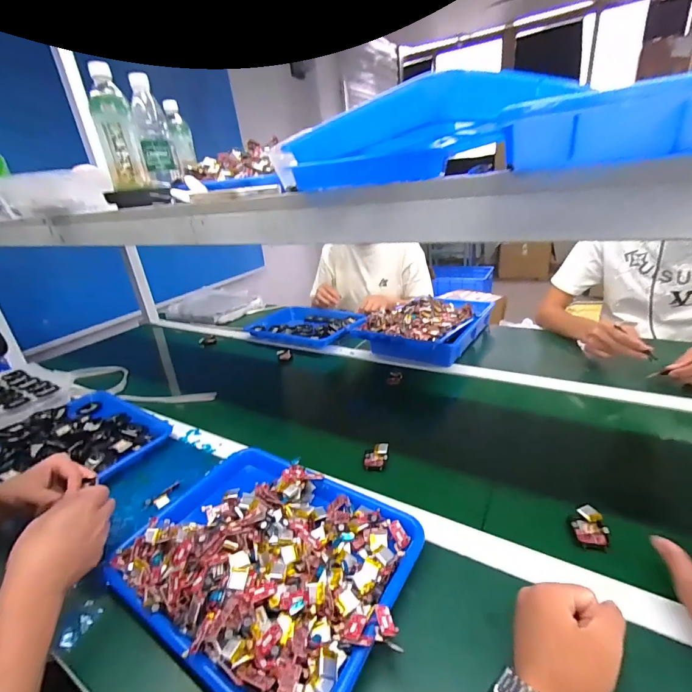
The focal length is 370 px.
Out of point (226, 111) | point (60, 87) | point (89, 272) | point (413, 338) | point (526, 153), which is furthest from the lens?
point (226, 111)

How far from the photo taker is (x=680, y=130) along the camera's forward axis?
240 millimetres

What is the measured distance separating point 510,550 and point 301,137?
0.543 meters

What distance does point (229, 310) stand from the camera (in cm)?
128.0

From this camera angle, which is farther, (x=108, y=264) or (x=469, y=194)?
(x=108, y=264)

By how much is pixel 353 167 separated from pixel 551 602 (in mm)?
449

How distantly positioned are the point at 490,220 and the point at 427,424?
0.577 m

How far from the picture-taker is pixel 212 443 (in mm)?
668

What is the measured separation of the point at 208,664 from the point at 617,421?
1.095 metres

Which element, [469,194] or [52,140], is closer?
[469,194]

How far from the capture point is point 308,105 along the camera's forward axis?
2.460 m

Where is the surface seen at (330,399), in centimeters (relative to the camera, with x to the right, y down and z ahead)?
(-3.5, 12.1, 83.5)

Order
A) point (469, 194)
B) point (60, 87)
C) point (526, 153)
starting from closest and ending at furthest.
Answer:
point (526, 153) < point (469, 194) < point (60, 87)

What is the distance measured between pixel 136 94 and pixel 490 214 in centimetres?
70.5

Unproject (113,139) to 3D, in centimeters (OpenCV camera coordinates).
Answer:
(-38.2, -34.0, 60.4)

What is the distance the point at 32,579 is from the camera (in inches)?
13.52

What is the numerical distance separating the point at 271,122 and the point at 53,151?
1.439m

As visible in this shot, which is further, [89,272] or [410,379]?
[89,272]

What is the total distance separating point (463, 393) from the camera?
0.826 meters

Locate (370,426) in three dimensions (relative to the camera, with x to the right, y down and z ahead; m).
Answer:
(0.053, 0.175, 0.806)

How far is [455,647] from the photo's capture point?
0.371 meters

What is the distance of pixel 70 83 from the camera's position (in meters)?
0.999

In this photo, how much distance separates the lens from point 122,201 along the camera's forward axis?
0.592 meters
